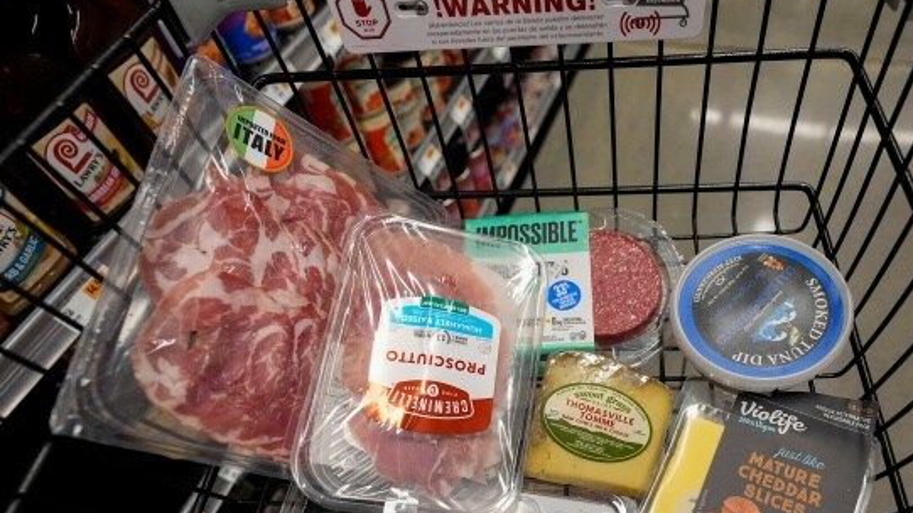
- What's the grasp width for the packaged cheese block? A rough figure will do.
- 79 mm
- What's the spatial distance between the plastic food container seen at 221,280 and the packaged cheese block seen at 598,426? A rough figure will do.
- 226 mm
